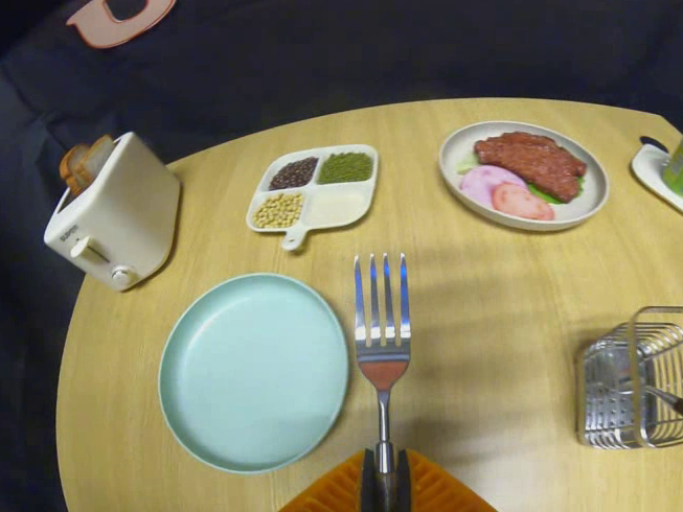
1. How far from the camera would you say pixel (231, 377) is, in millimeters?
309 millimeters from the camera.
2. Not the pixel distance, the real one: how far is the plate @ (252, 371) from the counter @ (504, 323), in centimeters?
It's about 24.3 centimeters.
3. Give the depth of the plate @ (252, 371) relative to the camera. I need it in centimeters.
The plate @ (252, 371) sits about 30.7 centimeters away.
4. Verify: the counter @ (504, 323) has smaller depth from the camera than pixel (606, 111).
yep
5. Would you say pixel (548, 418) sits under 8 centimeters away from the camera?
nope
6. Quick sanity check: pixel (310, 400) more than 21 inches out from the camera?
nope
